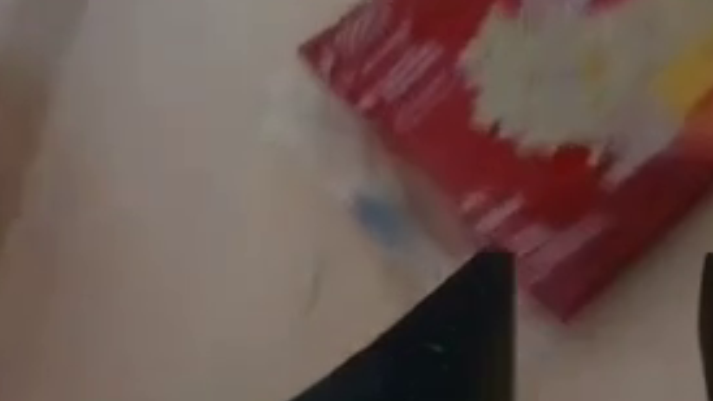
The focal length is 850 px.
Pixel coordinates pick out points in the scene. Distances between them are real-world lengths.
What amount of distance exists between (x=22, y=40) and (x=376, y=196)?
0.152 m

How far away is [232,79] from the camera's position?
9.74 inches

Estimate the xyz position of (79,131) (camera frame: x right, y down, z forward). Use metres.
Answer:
(-0.076, -0.020, 0.261)

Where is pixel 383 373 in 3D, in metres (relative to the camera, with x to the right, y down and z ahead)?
(0.003, 0.014, 0.073)

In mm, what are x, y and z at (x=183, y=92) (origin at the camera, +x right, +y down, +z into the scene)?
(-47, -31, 252)

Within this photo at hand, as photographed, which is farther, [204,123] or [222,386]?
[204,123]

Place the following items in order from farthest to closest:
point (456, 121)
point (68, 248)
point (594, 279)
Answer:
point (68, 248)
point (456, 121)
point (594, 279)

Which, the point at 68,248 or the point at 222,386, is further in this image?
the point at 68,248

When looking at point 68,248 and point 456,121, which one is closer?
point 456,121

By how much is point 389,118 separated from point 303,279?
0.042 meters

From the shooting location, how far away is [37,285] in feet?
0.765

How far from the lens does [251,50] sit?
0.823 feet

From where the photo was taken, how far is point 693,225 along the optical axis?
0.546 ft

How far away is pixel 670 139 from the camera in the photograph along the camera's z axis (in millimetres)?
170

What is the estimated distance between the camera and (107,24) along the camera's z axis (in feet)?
0.932

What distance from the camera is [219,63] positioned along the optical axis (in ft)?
0.831

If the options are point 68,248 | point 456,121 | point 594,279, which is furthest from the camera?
point 68,248

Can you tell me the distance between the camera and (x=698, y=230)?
165 millimetres

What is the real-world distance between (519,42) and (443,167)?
38 mm

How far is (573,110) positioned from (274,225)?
7.8 centimetres

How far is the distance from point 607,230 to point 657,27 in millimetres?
54

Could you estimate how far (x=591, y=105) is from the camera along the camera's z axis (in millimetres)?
181

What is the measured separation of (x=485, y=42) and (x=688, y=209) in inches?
2.59
